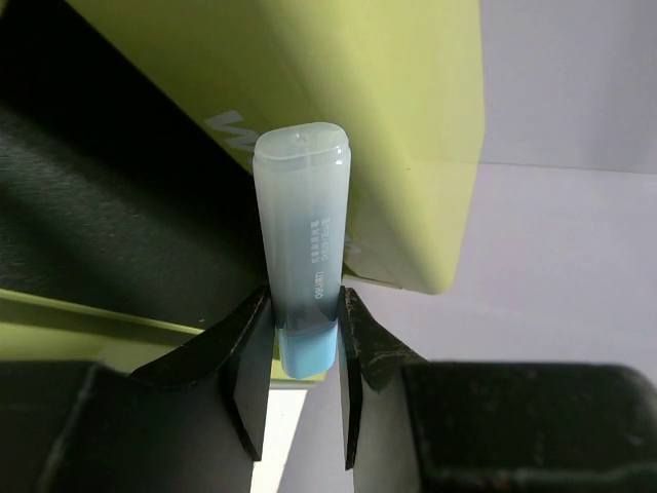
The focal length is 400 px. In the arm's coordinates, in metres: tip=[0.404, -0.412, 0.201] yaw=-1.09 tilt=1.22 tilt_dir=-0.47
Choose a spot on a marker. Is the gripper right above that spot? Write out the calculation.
Marker: at (302, 225)
Spot straight below the gripper: (122, 260)
Gap right in the image ~ -0.028 m (measured in the arm's xy plane; from this camera angle, the point appears right of the landing spot)
Gap up in the image ~ 0.035 m
Image right, in the arm's axes = (cos(yaw), sin(yaw)) = (cos(-1.09), sin(-1.09)) = (0.462, -0.887)
Image up, in the arm's axes = (-sin(yaw), cos(yaw)) = (0.887, 0.462)
Move = gap right * image right + gap up * image up = -0.028 * (0.462, -0.887) + 0.035 * (0.887, 0.462) = (0.018, 0.041) m
Goal = tip + move = (0.404, -0.412) + (0.018, 0.041) = (0.422, -0.371) m
Distance to move = sqrt(0.018**2 + 0.041**2) = 0.045 m
Lined up (within 0.02 m)? 0.045 >= 0.02, so no
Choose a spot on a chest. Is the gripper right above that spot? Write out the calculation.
Chest: at (400, 114)
Spot straight below the gripper: (122, 260)
Gap right in the image ~ 0.014 m
Gap up in the image ~ 0.064 m
Image right, in the arm's axes = (cos(yaw), sin(yaw)) = (cos(-1.09), sin(-1.09)) = (0.462, -0.887)
Image up, in the arm's axes = (-sin(yaw), cos(yaw)) = (0.887, 0.462)
Move = gap right * image right + gap up * image up = 0.014 * (0.462, -0.887) + 0.064 * (0.887, 0.462) = (0.063, 0.017) m
Goal = tip + move = (0.404, -0.412) + (0.063, 0.017) = (0.467, -0.395) m
Distance to move = sqrt(0.063**2 + 0.017**2) = 0.065 m
Lined up (within 0.02 m)? 0.065 >= 0.02, so no
